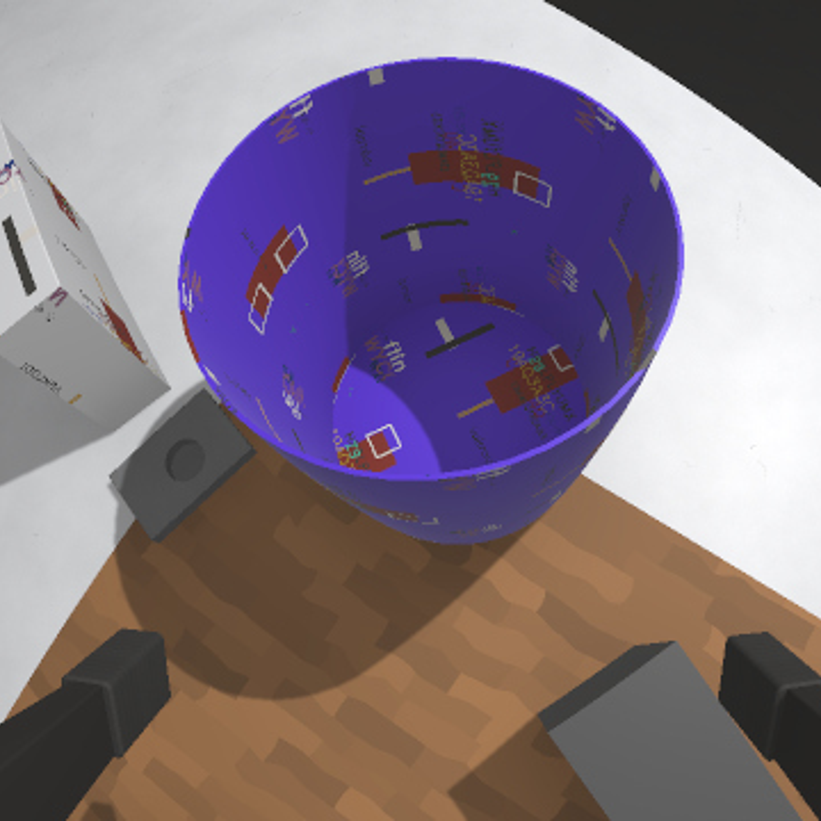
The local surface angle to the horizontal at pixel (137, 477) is 0 degrees.
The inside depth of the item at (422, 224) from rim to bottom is 14.0 cm.
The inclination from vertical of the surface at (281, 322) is 4 degrees.
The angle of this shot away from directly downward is 22 degrees.
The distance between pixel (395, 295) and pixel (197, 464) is 12.2 cm.
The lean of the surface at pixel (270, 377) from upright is 4 degrees.
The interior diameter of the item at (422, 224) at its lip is 13.3 cm.
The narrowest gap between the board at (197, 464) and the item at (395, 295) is 3.5 cm.
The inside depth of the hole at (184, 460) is 0.7 cm.
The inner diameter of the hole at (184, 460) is 2.1 cm.
